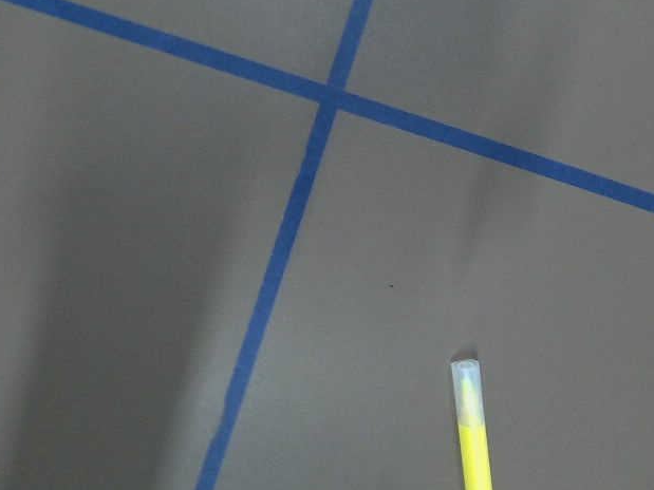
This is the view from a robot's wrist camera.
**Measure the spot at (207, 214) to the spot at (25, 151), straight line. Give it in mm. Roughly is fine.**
101 mm.

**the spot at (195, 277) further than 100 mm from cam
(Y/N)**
Y.

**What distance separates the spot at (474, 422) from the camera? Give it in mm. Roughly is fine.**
279 mm.

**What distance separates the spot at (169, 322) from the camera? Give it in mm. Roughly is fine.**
273 mm.

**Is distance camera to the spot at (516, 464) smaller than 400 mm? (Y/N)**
Y.

